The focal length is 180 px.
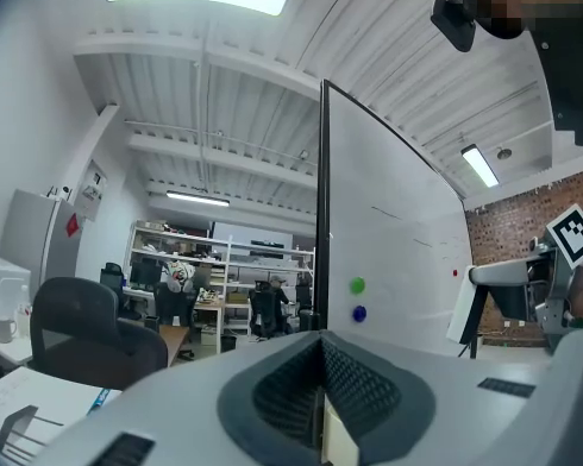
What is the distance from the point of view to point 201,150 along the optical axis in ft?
7.79

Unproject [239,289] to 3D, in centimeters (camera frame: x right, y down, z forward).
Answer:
(-120.0, 127.6, 399.4)

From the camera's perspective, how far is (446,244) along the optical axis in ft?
1.90

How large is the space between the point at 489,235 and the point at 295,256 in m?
4.25

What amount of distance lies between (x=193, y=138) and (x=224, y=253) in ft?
7.96

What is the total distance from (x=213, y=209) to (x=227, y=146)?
6.380 ft

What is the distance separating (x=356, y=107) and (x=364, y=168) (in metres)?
0.24

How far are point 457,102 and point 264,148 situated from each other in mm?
2537

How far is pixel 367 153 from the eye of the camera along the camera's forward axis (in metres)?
0.42

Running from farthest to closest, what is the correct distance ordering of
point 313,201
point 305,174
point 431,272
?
point 313,201
point 305,174
point 431,272

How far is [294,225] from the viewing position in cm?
463.6

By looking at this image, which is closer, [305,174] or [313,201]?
[305,174]

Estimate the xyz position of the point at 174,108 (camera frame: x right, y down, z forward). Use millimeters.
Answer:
(-1489, -1510, 1824)

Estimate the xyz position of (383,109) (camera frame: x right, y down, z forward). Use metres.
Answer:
(0.991, -1.420, 1.633)

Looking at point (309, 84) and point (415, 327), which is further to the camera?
point (309, 84)

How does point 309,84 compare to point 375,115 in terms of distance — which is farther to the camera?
point 309,84

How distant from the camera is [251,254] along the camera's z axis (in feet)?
14.05

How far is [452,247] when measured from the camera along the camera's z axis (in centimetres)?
61.4

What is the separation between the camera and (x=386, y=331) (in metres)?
0.31

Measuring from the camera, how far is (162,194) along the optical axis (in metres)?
3.82

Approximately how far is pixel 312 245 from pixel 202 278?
2.60m

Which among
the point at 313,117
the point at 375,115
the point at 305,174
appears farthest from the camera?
the point at 305,174

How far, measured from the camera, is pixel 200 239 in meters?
3.67
